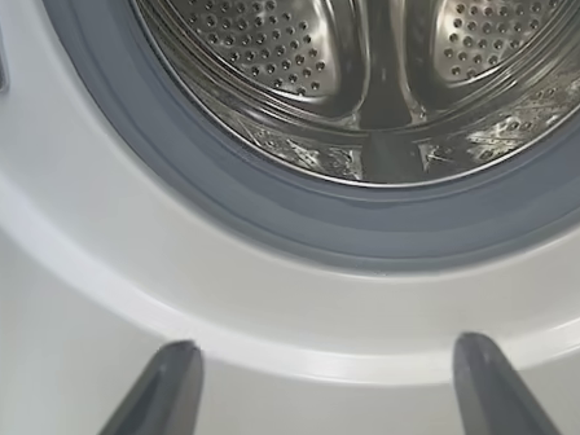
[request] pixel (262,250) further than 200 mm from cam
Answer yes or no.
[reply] yes
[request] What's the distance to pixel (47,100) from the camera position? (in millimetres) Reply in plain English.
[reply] I'd say 295 mm.
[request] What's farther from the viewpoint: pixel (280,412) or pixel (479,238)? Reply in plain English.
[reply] Pixel (280,412) sits farther back.
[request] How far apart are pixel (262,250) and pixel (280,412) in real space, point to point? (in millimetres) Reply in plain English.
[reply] Around 122 mm.
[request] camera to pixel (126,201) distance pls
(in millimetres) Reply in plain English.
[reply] I'd estimate 329 mm.
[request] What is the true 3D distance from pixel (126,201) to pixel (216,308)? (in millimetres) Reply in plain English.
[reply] I get 85 mm.
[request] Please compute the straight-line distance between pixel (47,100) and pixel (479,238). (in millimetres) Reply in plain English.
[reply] About 226 mm.
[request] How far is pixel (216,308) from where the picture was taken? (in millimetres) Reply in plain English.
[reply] 373 mm, roughly.
